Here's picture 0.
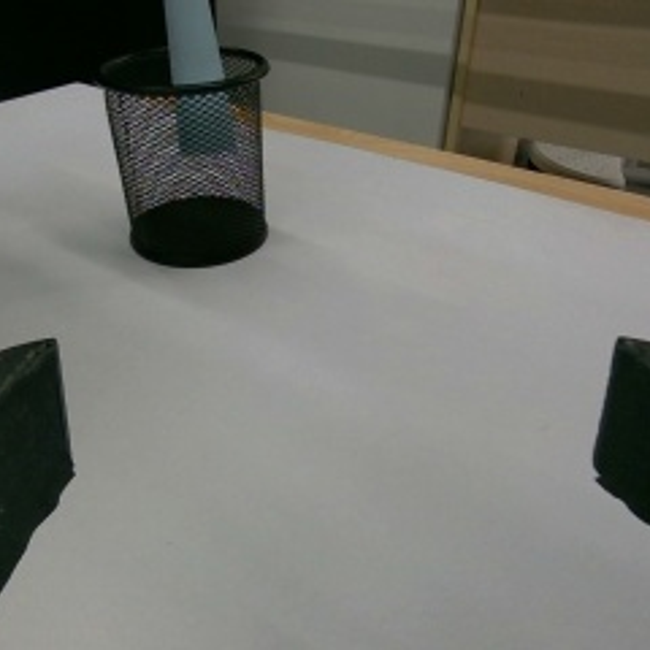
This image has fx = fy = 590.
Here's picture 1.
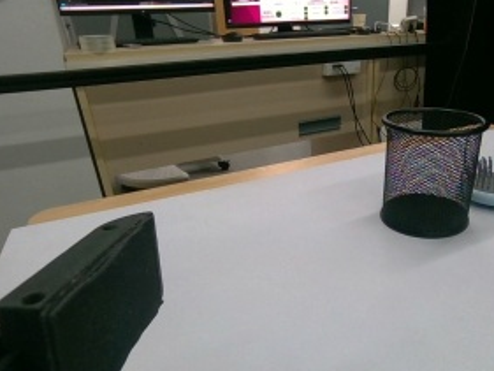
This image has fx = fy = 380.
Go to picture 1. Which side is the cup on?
right

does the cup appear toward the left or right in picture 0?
left

